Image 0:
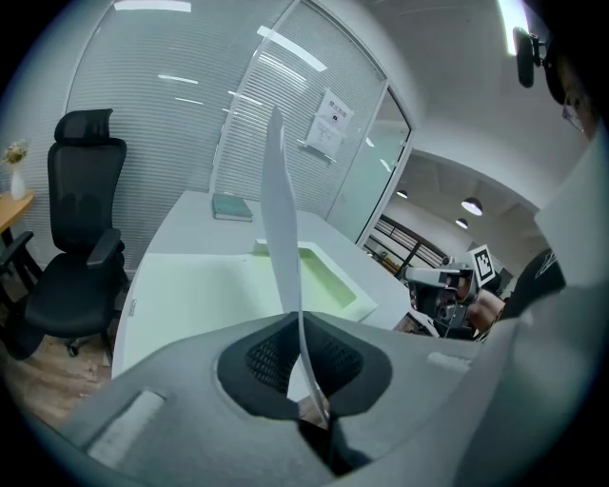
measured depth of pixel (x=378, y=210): 2005 mm
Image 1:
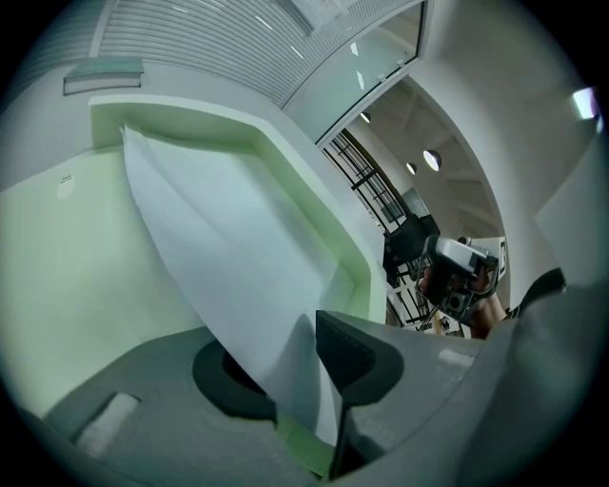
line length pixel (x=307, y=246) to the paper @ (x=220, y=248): 103 mm
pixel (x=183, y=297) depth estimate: 81 mm
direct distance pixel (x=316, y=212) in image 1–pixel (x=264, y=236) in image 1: 69 mm
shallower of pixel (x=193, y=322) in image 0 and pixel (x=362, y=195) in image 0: pixel (x=193, y=322) in image 0
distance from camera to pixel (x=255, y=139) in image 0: 778 mm
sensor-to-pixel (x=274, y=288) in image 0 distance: 358 mm
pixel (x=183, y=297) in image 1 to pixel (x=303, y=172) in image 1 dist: 175 mm
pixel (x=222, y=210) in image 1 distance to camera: 136 mm
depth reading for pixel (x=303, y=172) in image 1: 168 mm
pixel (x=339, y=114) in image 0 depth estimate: 922 mm
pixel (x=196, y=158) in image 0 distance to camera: 666 mm
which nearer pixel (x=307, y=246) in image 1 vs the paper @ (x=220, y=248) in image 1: the paper @ (x=220, y=248) in image 1
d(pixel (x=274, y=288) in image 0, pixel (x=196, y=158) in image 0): 887 mm
